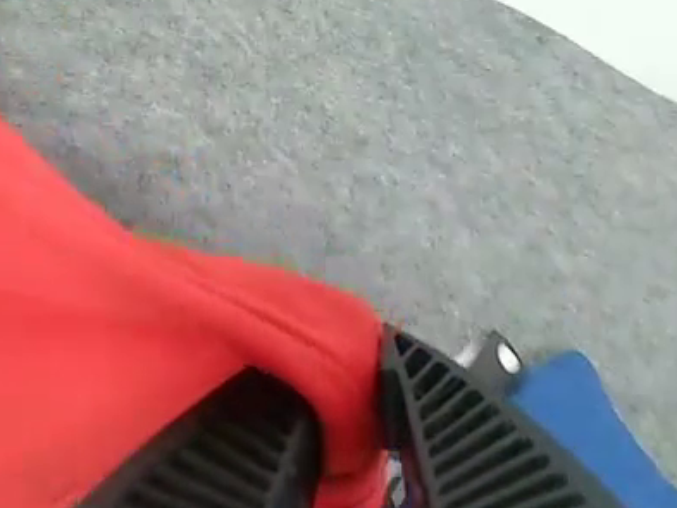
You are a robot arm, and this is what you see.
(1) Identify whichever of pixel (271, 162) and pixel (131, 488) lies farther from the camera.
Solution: pixel (271, 162)
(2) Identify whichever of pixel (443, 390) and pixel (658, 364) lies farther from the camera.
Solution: pixel (658, 364)
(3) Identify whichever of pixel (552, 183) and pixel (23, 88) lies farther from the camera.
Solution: pixel (552, 183)
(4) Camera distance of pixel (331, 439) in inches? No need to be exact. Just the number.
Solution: 5
